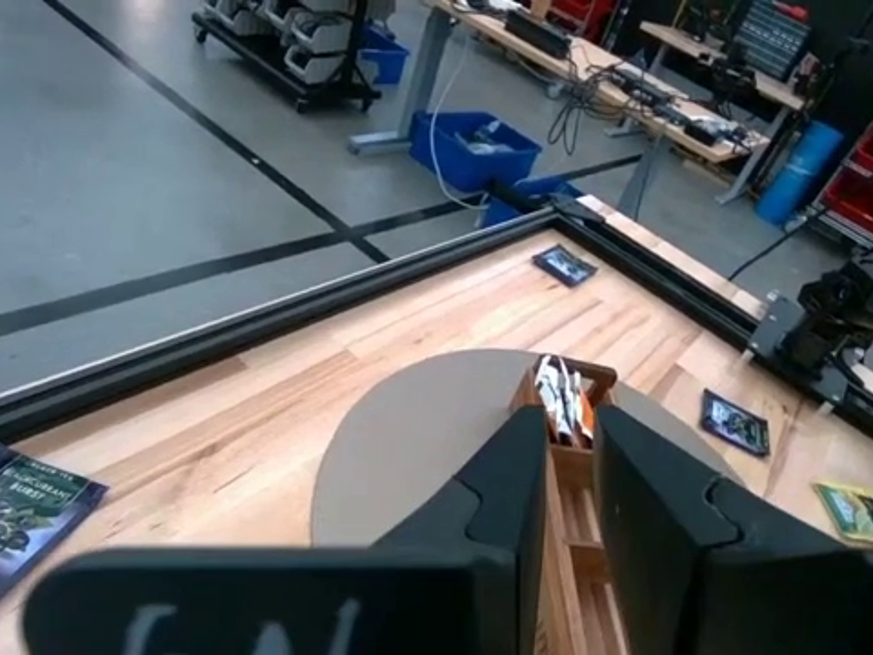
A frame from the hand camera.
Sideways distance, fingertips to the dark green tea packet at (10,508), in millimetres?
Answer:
left 277 millimetres
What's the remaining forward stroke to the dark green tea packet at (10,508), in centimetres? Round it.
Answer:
16 centimetres
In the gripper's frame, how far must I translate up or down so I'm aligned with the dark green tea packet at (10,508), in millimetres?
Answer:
down 135 millimetres
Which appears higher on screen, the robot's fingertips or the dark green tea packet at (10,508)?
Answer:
the robot's fingertips
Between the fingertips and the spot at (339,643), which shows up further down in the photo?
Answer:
the spot at (339,643)
